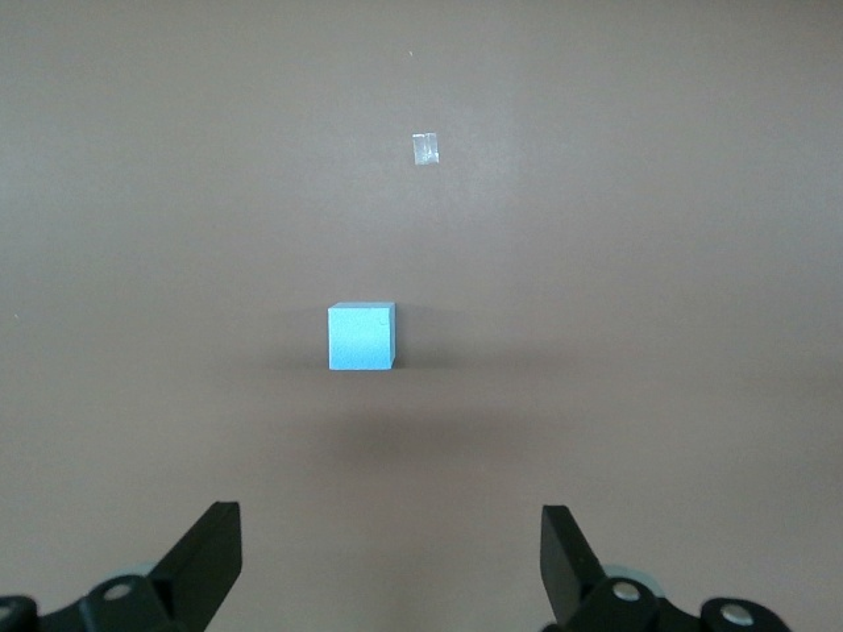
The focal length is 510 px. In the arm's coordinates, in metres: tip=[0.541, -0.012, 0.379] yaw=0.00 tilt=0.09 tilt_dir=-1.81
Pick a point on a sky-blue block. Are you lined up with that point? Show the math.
Sky-blue block: pixel (361, 328)
Spot straight below the gripper: (423, 317)
Gap right in the picture ≈ -0.057 m
Gap up in the picture ≈ 0.000 m
Picture right, in the arm's axes = (cos(yaw), sin(yaw)) = (cos(0.00), sin(0.00)) = (1.000, 0.000)
Picture up, in the arm's axes = (-sin(yaw), cos(yaw)) = (0.000, 1.000)
Move = gap right × picture right + gap up × picture up = -0.057 × (1.000, 0.000) + 0.000 × (0.000, 1.000) = (-0.057, 0.000) m
Goal = tip + move = (0.541, -0.012) + (-0.057, 0.000) = (0.484, -0.012) m
Distance to move = √((-0.057)² + 0.000²) = 0.057 m
Lined up (within 0.02 m)? 0.057 ≥ 0.02, so no
